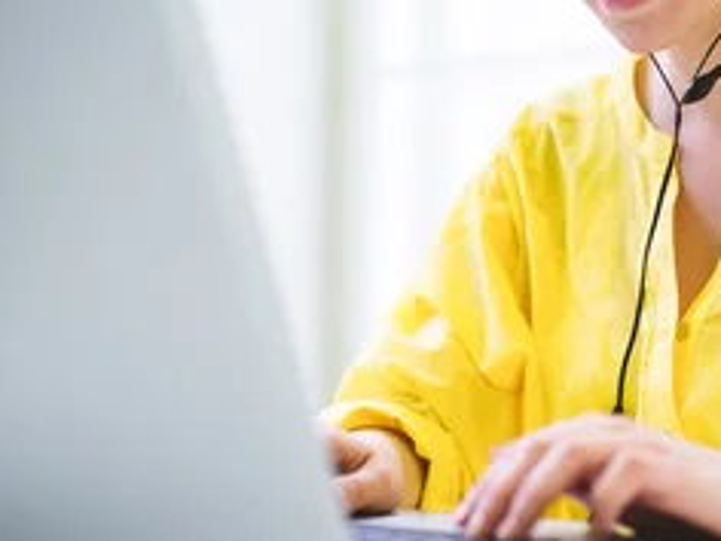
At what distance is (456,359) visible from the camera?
4.17 feet

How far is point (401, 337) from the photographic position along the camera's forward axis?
130 cm

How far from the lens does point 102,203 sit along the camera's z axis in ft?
1.80

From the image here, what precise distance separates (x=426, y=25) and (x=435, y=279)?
1.95 meters

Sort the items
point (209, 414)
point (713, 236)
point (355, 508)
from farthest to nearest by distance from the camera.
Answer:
point (713, 236), point (355, 508), point (209, 414)

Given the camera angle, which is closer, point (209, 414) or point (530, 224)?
point (209, 414)

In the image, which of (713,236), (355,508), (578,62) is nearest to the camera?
(355,508)

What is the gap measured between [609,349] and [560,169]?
0.65 feet

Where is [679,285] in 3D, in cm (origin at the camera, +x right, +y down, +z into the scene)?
(24, 1, 121)

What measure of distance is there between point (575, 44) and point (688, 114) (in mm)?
1663

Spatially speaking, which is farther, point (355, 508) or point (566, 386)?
point (566, 386)

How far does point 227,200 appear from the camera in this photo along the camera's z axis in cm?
50

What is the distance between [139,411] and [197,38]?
0.48ft

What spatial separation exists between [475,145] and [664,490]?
2.45 m

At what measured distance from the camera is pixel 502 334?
128cm

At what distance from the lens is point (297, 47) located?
10.2 ft

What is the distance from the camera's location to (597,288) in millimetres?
1276

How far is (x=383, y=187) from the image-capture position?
3138 mm

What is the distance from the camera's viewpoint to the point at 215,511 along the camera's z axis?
56cm

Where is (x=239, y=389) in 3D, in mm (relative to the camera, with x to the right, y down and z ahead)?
(-38, 38, 520)

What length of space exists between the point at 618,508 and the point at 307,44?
8.11 feet

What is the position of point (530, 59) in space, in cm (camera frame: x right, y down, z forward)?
(32, -40, 301)

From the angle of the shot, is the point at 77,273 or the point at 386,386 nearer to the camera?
the point at 77,273
